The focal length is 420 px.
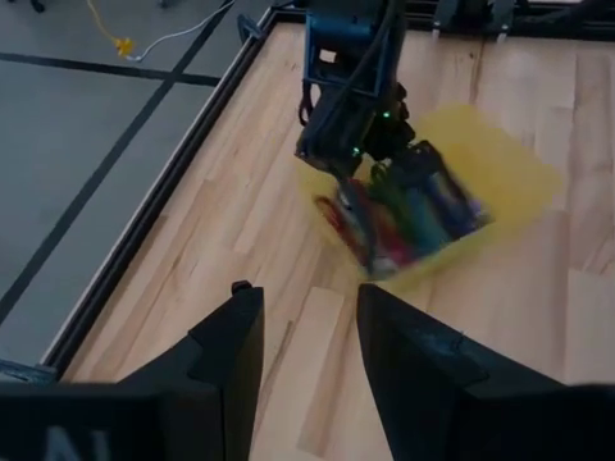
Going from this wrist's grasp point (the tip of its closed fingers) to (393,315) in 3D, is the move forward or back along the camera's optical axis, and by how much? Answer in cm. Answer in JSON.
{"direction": "back", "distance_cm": 2.4}

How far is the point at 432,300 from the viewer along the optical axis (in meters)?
0.492

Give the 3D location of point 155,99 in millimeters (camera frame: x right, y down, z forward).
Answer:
(-841, -725, 2239)

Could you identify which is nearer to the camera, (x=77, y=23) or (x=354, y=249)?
(x=354, y=249)

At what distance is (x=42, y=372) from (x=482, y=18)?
33.83 inches

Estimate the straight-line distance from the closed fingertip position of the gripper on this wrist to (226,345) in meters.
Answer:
0.043

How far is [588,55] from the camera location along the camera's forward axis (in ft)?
2.273

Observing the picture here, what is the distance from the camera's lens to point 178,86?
2284mm

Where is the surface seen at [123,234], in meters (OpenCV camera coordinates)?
(-0.261, 0.006, 0.571)

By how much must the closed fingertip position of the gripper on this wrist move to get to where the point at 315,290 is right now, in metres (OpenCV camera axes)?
(0.007, 0.053, 0.403)

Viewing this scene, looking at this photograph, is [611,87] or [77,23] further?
[77,23]

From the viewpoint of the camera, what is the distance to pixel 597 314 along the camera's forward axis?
1.527 ft

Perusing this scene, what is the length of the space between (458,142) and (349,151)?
28.7 centimetres

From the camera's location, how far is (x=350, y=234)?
538 mm

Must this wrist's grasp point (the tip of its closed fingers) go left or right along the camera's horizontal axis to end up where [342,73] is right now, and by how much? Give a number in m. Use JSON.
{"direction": "right", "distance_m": 0.029}

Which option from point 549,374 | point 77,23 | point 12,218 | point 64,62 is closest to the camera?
point 549,374

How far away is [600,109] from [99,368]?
771 millimetres

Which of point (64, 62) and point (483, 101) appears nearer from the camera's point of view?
point (483, 101)

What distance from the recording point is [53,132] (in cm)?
218.2

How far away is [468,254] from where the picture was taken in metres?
0.520

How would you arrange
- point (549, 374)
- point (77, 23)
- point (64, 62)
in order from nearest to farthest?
point (549, 374)
point (64, 62)
point (77, 23)

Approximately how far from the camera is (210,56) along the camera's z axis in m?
2.401

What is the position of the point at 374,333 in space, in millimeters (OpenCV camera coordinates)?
(15, 23, 92)

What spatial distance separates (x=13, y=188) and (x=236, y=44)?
146.3cm

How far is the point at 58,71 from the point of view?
98.88 inches

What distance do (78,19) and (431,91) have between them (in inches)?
121.66

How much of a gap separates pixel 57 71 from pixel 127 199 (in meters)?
1.330
